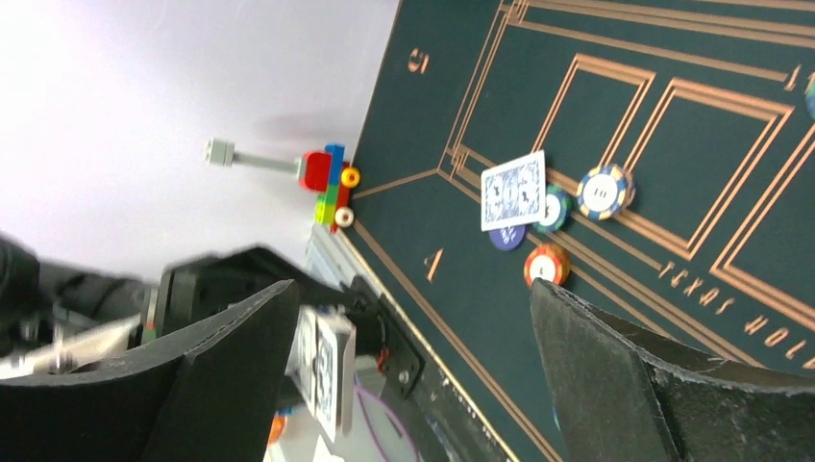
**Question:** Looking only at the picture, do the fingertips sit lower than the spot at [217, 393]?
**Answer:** No.

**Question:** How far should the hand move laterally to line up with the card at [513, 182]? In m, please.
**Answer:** 0.100 metres to the right.

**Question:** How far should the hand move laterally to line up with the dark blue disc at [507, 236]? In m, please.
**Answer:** 0.095 metres to the right.

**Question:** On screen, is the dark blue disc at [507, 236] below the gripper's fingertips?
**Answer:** No.

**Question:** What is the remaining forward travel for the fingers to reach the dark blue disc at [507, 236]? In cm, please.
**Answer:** Around 20.5 centimetres to go.

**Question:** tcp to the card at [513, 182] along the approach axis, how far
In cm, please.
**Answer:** Roughly 23.9 centimetres ahead of the tips.

